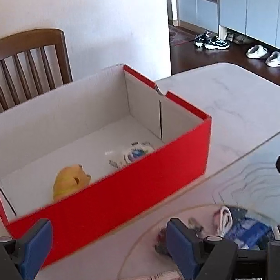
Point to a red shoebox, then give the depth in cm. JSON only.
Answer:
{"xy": [112, 203], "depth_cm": 33.5}

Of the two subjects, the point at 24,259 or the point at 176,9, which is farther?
the point at 176,9

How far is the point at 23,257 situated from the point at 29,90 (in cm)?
115.4

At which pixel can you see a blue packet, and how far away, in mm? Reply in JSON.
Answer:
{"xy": [245, 230], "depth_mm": 336}

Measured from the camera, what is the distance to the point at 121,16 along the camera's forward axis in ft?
4.011

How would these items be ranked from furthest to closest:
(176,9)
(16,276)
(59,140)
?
(176,9), (59,140), (16,276)

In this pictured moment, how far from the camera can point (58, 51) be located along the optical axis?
1.071 m

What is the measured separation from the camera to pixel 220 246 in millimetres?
94

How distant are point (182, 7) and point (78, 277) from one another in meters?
3.111

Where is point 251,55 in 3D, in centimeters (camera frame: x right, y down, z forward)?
(99.4, -74.2, 239.0)

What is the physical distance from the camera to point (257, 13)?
2172 millimetres

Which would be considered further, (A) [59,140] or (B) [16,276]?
(A) [59,140]

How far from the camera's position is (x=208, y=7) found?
8.571 feet

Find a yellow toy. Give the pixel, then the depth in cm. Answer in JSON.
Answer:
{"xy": [69, 181], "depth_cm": 38.2}

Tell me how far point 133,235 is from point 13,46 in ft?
3.024

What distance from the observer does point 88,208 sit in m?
0.313

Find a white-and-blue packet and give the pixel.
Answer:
[130,156]

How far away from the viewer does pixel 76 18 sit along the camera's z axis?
44.08 inches

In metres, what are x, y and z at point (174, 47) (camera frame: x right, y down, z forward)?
(0.343, -0.884, 2.712)

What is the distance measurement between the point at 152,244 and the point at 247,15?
2450mm

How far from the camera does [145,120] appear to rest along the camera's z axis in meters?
0.523
